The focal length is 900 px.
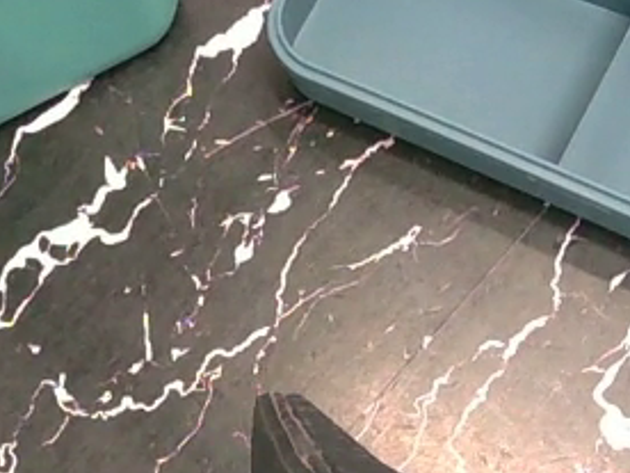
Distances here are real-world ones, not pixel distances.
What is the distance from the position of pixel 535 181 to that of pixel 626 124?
46 mm

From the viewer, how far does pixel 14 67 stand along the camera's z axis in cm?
29.6

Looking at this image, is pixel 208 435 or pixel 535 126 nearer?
pixel 208 435

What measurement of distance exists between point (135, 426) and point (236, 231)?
0.251 feet

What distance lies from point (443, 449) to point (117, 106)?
0.556 feet

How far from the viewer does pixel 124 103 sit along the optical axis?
0.34m

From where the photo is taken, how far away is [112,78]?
33.9 centimetres

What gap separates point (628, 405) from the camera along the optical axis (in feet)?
0.97

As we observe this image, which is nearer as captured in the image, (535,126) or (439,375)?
(439,375)

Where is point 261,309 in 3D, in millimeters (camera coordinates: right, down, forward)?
(-19, 25, 310)

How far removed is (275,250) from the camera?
31.6cm

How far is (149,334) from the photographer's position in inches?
12.15

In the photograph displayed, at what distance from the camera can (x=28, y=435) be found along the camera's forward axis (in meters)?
0.30

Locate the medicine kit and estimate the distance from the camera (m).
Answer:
(3, 5), 0.266 m

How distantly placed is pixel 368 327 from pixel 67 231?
0.11 meters

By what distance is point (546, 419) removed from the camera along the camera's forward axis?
29.6cm

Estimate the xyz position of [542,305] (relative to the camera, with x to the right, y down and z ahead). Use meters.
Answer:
(0.072, 0.023, 0.307)

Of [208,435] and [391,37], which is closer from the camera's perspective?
[208,435]
